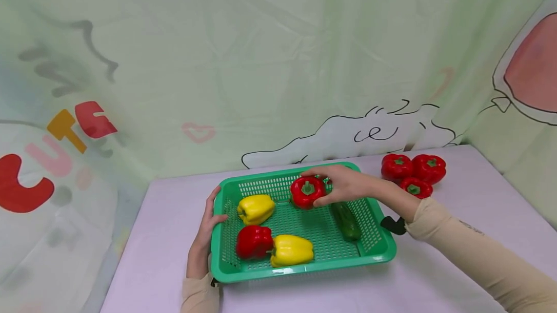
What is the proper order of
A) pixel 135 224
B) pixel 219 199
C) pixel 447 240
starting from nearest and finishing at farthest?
pixel 447 240
pixel 219 199
pixel 135 224

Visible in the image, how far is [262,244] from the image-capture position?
1.660 ft

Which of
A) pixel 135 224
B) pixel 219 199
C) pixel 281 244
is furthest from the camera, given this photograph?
pixel 135 224

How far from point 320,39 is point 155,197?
0.652 metres

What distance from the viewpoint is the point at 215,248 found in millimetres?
482

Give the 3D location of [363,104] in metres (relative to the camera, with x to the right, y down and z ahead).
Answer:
(0.200, -0.135, 0.584)

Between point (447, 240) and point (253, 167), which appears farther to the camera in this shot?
point (253, 167)

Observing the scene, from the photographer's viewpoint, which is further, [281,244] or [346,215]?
[346,215]

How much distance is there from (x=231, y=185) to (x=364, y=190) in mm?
332

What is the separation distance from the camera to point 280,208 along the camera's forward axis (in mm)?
637

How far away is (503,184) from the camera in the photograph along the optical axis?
0.634 m

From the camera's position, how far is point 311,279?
511mm

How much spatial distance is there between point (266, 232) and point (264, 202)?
0.104 m

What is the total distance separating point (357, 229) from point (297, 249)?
15.0cm

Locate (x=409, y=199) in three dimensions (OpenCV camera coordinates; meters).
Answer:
(0.204, 0.075, 0.385)

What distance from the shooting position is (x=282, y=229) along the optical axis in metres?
0.601

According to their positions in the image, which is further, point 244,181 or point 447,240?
point 244,181

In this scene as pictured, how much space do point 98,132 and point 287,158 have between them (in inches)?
19.10

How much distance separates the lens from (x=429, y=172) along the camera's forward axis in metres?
0.597

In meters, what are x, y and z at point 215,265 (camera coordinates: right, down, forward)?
(-0.121, 0.231, 0.460)

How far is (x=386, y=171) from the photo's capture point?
62.3 centimetres

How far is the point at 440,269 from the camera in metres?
0.500

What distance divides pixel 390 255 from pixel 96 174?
0.647m
